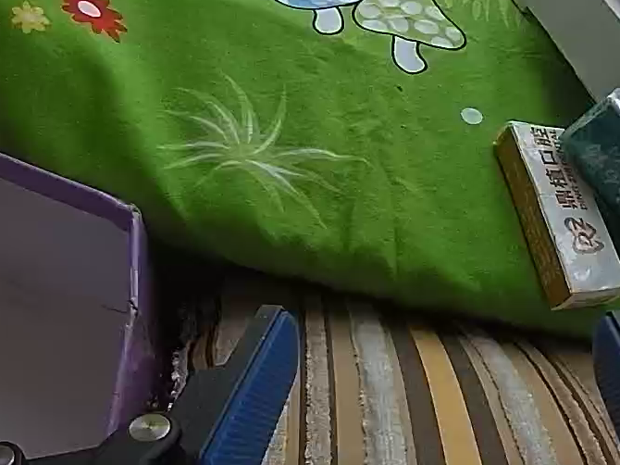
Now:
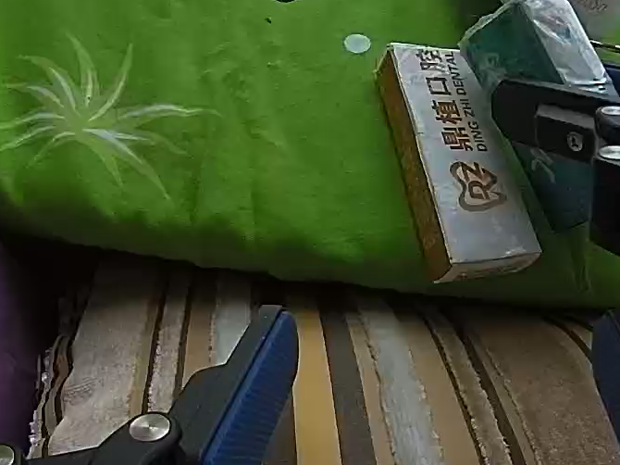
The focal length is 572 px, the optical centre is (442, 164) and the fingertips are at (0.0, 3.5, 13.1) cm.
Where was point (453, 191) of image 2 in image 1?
[568, 239]
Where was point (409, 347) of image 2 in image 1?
[514, 366]
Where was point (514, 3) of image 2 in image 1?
[610, 102]
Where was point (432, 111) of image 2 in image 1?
[547, 177]
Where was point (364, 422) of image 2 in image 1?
[488, 423]
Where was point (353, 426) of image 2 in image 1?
[479, 420]
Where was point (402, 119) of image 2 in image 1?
[522, 182]
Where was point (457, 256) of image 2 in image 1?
[575, 287]
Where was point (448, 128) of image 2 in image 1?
[559, 191]
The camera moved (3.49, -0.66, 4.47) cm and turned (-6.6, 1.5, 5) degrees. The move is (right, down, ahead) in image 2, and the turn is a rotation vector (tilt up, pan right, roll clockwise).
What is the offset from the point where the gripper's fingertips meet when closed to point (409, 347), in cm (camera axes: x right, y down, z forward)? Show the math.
In image 1: (514, 366)
Lens distortion: small
With the camera's turn undone = (514, 366) rotated by (6.6, -1.5, -5) degrees = (511, 288)
Shift in x = 511 - 409 = 102 px
Pixels from centre = 511 - 442 = 69 px
Depth = (focal length * move right - pixels from centre * move ahead) / shift = (572 * 3.49 - 69 * 4.47) / 102 = (1996.28 - 308.43) / 102 = 1687.85 / 102 = 16.5 cm
Right of the camera ~ -1.0 cm
Down from the camera ~ 5.5 cm
From the fingertips = (right, down, depth) - fingertips = (-1.0, 5.5, 16.5) - (0.0, 3.5, 13.1) = (-1.0, 2.0, 3.4) cm
Between the fingers? no
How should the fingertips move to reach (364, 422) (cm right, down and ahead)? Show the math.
In image 1: (488, 423)
Lens distortion: too large to triangulate
Estimated depth ~ 12.9 cm
Right of the camera ~ -1.9 cm
Down from the camera ~ 6.3 cm
From the fingertips = (right, down, depth) - fingertips = (-1.9, 6.3, 12.9) - (0.0, 3.5, 13.1) = (-1.9, 2.8, -0.2) cm
Between the fingers? no
